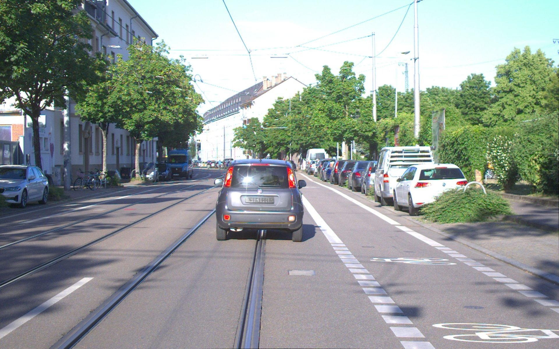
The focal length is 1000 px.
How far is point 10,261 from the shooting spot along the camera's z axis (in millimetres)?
15031

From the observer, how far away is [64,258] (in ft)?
50.3

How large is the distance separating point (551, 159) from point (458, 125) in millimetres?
13708

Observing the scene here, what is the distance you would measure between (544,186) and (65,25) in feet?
65.0

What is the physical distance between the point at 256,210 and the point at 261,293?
620cm

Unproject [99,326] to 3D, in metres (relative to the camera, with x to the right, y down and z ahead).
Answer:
(-1.64, 1.42, 9.18)

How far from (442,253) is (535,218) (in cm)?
692

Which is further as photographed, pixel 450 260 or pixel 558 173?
pixel 558 173

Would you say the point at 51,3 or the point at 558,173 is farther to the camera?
the point at 51,3

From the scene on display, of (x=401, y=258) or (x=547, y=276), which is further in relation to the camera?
(x=401, y=258)

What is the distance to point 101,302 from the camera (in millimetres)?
10640

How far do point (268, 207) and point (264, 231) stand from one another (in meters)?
0.98

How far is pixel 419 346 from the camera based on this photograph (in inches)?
327

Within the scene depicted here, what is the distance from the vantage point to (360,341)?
8.45 m

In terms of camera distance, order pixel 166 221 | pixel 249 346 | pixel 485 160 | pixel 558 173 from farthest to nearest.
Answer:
pixel 485 160, pixel 558 173, pixel 166 221, pixel 249 346

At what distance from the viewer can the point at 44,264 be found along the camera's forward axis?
14620 mm

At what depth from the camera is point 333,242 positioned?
1846 centimetres

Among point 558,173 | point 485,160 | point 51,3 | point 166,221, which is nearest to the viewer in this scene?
point 166,221

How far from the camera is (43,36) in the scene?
3216cm

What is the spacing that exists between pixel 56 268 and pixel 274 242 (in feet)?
16.2

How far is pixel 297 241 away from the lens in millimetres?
18335

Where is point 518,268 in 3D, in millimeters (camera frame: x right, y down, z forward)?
(3611, 1460, 14963)

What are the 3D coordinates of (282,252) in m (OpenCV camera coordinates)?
(0.08, 1.32, 16.18)
